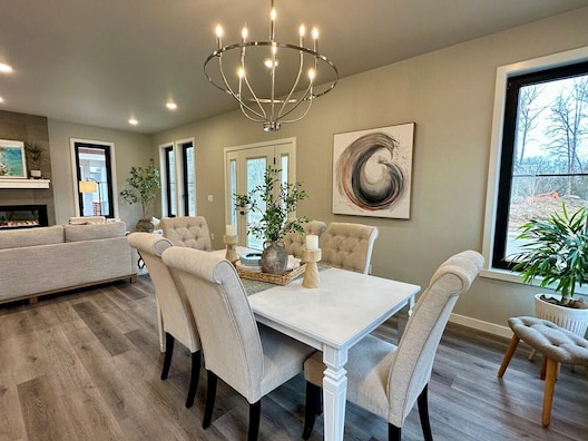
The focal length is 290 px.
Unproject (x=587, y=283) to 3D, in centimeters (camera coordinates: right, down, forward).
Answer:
(218, 47, 208)

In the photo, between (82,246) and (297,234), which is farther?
(82,246)

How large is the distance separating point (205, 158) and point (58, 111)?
262cm

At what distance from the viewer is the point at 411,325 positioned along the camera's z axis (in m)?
1.09

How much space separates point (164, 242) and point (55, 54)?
9.17 feet

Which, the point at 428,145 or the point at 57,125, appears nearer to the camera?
the point at 428,145

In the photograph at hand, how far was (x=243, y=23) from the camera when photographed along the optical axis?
2325 millimetres

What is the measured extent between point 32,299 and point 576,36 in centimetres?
570

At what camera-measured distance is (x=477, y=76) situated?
253 cm

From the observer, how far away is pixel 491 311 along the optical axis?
2595mm

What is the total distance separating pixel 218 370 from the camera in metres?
1.47

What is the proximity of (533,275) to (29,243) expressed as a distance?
4854 mm

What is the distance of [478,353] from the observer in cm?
229

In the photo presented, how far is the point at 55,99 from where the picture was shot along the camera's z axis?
14.6ft

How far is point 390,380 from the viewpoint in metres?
1.16

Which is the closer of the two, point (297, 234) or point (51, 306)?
point (297, 234)

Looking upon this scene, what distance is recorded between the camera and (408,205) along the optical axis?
9.76 feet

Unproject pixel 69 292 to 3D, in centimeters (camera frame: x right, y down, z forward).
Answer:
(-287, 92, 371)

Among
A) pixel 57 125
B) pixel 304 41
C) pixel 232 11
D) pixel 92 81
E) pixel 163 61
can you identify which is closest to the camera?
pixel 232 11

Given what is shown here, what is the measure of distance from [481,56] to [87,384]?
4040 mm

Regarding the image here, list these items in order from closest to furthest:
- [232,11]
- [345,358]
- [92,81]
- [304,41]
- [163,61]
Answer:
[345,358] < [232,11] < [304,41] < [163,61] < [92,81]

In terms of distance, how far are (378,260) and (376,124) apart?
1532mm

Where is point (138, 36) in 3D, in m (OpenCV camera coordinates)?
(-1.35, -1.61, 2.54)
